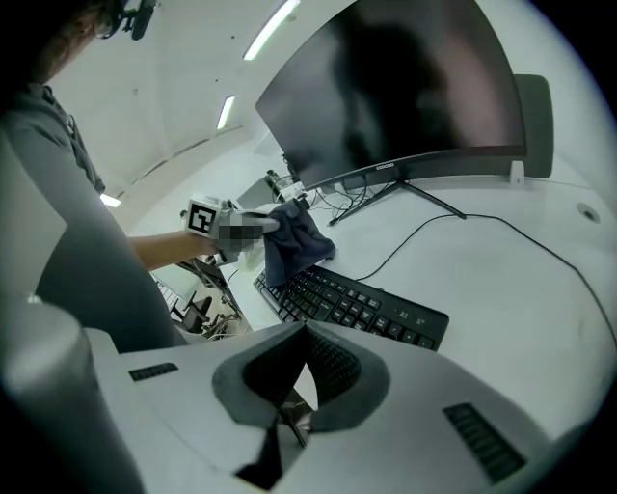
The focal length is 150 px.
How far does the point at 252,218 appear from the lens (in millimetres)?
291

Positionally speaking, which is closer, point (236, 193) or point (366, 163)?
point (366, 163)

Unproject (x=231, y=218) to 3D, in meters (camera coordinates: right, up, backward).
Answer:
(-0.155, 0.062, -0.274)

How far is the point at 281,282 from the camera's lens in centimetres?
32.1

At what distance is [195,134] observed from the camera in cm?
265.7

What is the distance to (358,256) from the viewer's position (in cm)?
30.3

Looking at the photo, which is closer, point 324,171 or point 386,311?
point 386,311

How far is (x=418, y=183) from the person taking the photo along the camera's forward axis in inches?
13.81

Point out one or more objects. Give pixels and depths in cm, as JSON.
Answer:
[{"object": "keyboard", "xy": [357, 304], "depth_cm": 20.1}, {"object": "hanging cloth", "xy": [294, 243], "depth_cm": 31.7}]

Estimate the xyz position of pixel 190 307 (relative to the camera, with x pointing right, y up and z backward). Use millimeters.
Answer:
(-1172, -580, -1166)

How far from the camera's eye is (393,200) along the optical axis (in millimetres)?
367

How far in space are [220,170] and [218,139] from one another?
1.042 metres

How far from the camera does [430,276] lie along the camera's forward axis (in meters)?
0.185

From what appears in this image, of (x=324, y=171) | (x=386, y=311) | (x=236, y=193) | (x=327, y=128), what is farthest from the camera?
(x=236, y=193)

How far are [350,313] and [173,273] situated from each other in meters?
4.072

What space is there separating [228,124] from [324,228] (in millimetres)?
5136

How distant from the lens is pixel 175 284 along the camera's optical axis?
105.86 inches

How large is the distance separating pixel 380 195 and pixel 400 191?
0.207ft
